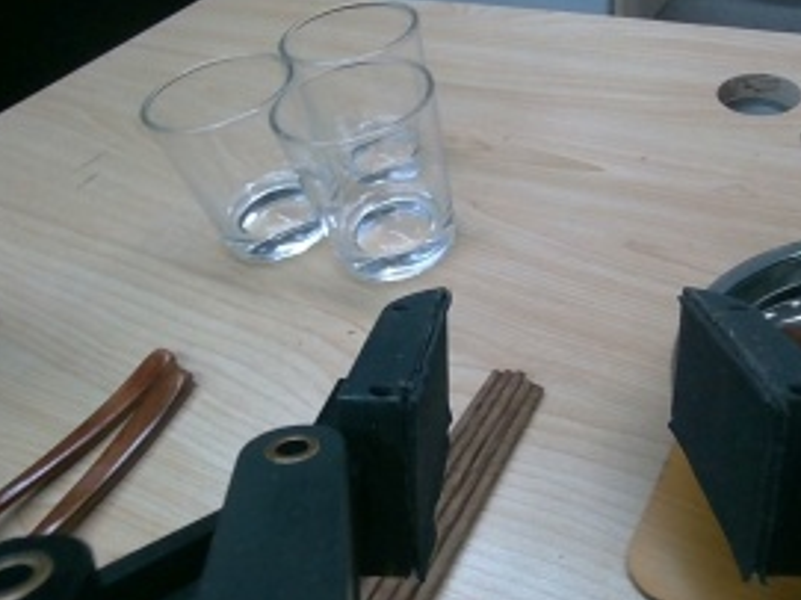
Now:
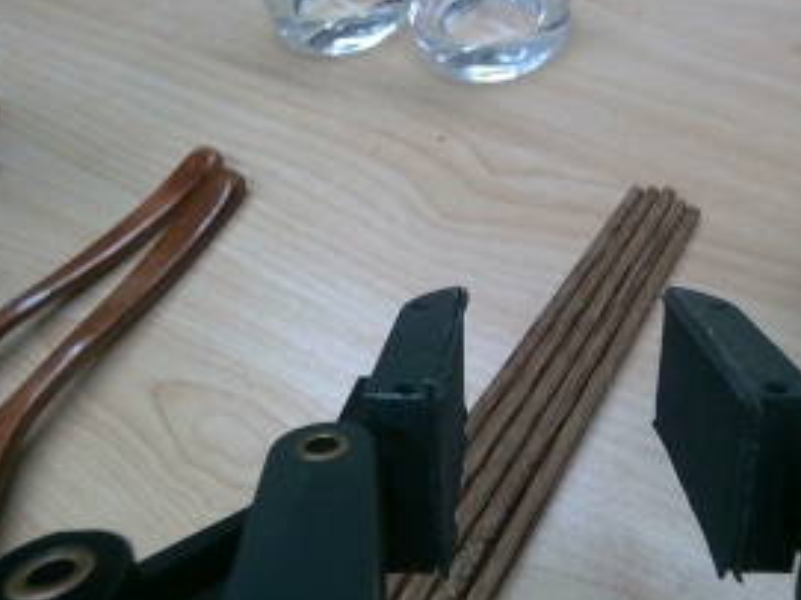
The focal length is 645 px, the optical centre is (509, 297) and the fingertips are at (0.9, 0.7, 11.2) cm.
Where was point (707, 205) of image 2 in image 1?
[550, 381]
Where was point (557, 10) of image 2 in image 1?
[443, 217]
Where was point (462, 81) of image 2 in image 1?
[370, 281]
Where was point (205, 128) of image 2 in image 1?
[163, 329]
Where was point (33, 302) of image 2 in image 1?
[16, 492]
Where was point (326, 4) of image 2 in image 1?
[266, 221]
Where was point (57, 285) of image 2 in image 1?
[37, 473]
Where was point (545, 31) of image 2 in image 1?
[435, 234]
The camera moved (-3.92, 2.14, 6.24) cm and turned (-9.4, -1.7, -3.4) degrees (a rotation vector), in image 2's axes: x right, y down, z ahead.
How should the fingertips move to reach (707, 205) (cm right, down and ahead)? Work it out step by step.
In image 1: (550, 381)
Lens distortion: small
Corrected for the turn = (550, 381) rotated by (9.4, 1.7, 3.4) degrees = (567, 278)
Disparity in x = 567 − 707 = -140 px
Pixels from centre = 567 − 509 = 58 px
Depth = (focal length × move right − pixels from centre × move ahead) ÷ disparity = (645 × (-3.92) − 58 × 6.24) ÷ (-140) = (-2528.4 − 361.92) ÷ (-140) = -2890.32 ÷ (-140) = 20.6 cm
Right of the camera = (x − centre x) × depth ÷ focal length = (707 − 509) × 20.6 ÷ 645 = 6.3 cm
Down from the camera = (y − centre y) × depth ÷ focal length = (205 − 297) × 20.6 ÷ 645 = -2.9 cm
From the fingertips = (right, down, depth) − fingertips = (6.3, -2.9, 20.6) − (0.9, 0.7, 11.2) = (5.4, -3.6, 9.4) cm
Between the fingers? no
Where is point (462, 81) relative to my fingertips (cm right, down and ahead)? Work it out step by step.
In image 1: (370, 281)
Lens distortion: small
Corrected for the turn = (370, 281) rotated by (9.4, 1.7, 3.4) degrees = (392, 166)
Disparity in y = 166 − 81 = 85 px
Pixels from centre = 166 − 297 = -131 px
Depth = (focal length × move down − pixels from centre × move ahead) ÷ disparity = (645 × 2.14 − (-131) × 6.24) ÷ 85 = (1380.3 − (-817.44)) ÷ 85 = 2197.74 ÷ 85 = 25.9 cm
Right of the camera = (x − centre x) × depth ÷ focal length = (462 − 509) × 25.9 ÷ 645 = -1.9 cm
Down from the camera = (y − centre y) × depth ÷ focal length = (81 − 297) × 25.9 ÷ 645 = -8.7 cm
From the fingertips = (right, down, depth) − fingertips = (-1.9, -8.7, 25.9) − (0.9, 0.7, 11.2) = (-2.8, -9.4, 14.7) cm
Between the fingers? no
